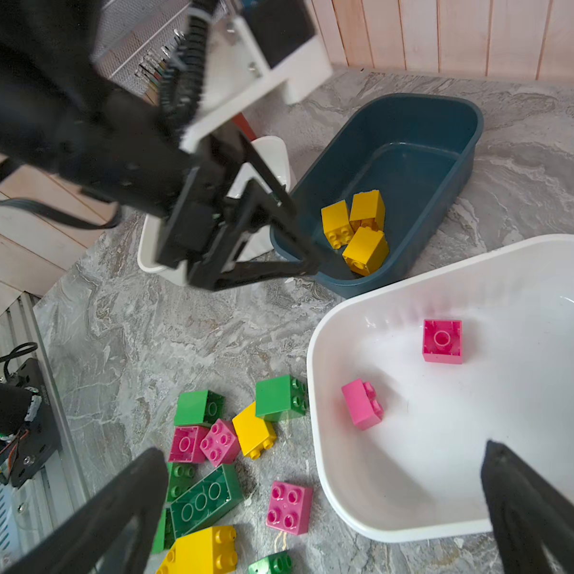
Is the green lego at (215, 495)'s width under 3 in?
yes
From this photo, how wide is the pink lego at (292, 499)?
1.4 in
What's the distance to the pink lego at (292, 499) from the camera position?
10.6 in
What is the direct line distance between the pink lego at (292, 499) and the green lego at (215, 495)?
3.2 in
